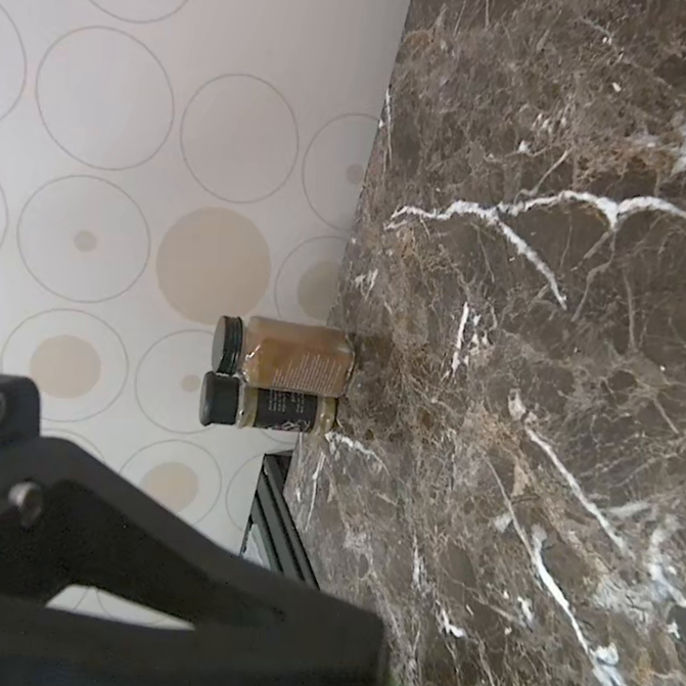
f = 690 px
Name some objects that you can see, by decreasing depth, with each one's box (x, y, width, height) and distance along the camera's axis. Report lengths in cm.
- spice jar: [199, 372, 138, 61]; 54.3 cm
- spice jar: [213, 316, 143, 81]; 52.6 cm

